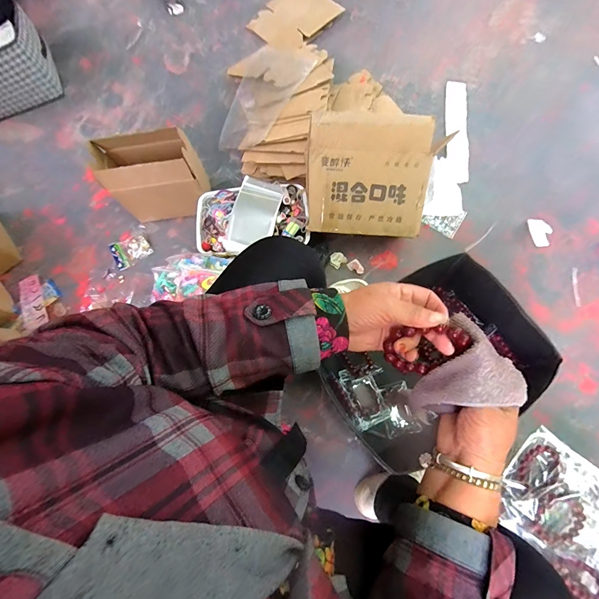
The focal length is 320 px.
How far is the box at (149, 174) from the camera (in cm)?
87.7
